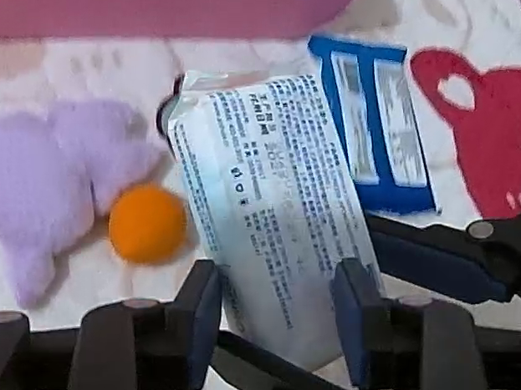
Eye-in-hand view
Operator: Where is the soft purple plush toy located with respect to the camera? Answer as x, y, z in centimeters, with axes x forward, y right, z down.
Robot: (28.9, -11.5, 2.4)
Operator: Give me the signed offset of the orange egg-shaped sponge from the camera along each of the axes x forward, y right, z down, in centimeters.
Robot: (30.7, -6.5, 4.4)
